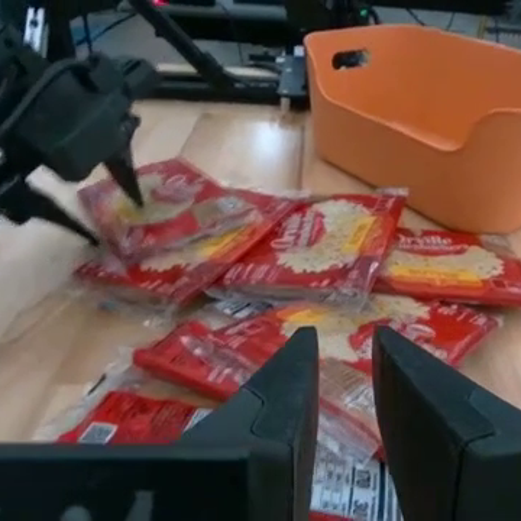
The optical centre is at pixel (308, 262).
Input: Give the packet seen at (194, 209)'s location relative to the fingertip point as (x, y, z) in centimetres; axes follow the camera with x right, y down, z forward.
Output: (-10.2, -6.3, 27.5)
